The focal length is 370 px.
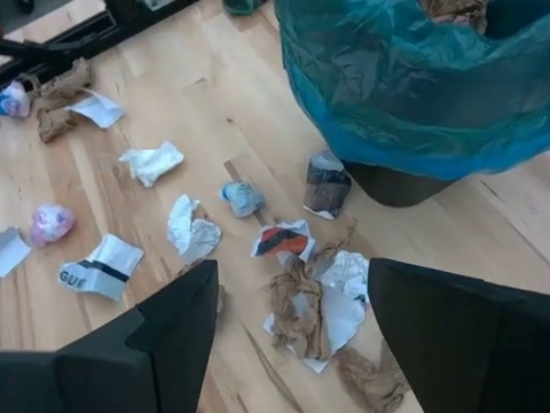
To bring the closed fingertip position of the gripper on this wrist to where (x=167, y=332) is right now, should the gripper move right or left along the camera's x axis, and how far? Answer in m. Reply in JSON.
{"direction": "left", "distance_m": 0.024}

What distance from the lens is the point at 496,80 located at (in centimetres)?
20.1

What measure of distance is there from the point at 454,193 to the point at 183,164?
326mm

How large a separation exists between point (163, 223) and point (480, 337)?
1.388 ft

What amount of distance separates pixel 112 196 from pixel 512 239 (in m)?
0.466

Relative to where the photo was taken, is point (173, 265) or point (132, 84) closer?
point (173, 265)

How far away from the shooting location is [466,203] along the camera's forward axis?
15.94 inches

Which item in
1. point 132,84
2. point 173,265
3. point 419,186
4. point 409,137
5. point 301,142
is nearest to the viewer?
point 409,137

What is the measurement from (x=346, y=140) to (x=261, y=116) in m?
0.262

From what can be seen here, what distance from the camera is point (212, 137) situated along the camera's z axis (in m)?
0.499

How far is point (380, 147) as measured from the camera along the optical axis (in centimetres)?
24.5

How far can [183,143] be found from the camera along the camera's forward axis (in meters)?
0.501

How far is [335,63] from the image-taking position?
0.769 ft

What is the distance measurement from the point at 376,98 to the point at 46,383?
219 mm

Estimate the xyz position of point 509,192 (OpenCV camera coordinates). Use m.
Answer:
(0.248, -0.015, 0.403)

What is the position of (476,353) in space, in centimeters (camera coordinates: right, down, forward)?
(3.4, 2.5, 6.4)

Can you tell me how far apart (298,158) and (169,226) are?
0.582 ft

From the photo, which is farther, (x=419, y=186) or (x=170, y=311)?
(x=419, y=186)

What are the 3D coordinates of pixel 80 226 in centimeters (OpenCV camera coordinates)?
(-25.1, 2.6, 46.6)

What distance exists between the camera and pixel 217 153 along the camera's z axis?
0.485 metres

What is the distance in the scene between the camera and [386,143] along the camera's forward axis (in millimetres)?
240

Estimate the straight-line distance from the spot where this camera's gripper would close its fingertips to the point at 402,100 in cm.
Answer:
14.8

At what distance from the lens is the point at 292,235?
15.28 inches

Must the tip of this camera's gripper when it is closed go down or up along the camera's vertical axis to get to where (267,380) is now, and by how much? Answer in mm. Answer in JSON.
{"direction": "down", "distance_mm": 148}

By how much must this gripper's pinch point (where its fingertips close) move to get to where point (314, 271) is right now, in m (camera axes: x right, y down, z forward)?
(0.034, 0.045, 0.265)

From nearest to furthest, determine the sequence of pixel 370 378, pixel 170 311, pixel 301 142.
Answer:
pixel 170 311, pixel 370 378, pixel 301 142

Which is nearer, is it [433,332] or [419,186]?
[433,332]
